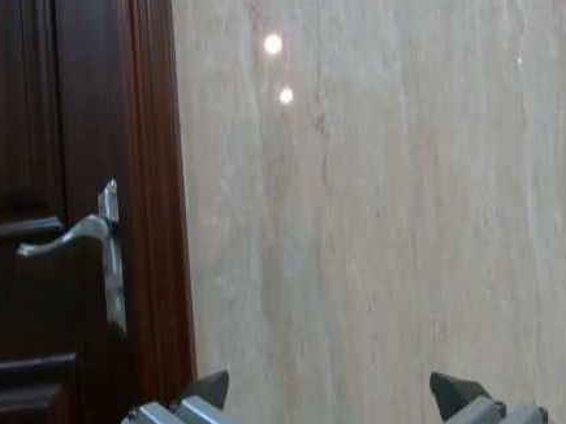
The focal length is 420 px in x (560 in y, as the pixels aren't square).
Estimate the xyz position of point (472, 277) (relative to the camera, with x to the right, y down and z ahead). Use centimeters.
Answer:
(20.4, 5.3, 43.3)

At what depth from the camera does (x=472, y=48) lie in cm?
44.5

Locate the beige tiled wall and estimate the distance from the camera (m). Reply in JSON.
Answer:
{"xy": [407, 187], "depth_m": 0.444}

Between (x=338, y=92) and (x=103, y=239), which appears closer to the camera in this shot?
(x=338, y=92)

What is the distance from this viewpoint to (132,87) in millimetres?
458

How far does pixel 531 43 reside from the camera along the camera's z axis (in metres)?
0.439

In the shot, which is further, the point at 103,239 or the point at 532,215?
the point at 103,239

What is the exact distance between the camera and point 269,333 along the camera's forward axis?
450 millimetres

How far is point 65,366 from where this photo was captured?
1.864 feet

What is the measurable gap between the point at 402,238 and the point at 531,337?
0.523 ft

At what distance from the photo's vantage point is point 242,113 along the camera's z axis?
46.5 centimetres

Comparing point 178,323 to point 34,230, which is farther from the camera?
point 34,230

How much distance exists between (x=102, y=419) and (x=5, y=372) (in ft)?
0.461

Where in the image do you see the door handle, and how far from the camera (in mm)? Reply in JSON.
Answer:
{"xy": [89, 228], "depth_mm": 521}

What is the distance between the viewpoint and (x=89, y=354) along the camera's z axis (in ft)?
1.853

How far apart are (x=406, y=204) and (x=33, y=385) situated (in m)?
0.522

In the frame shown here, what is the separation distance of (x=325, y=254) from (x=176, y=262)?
6.17 inches

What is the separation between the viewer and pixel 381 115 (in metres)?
0.451

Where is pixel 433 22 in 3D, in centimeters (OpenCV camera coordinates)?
(16.4, -15.3, 45.0)
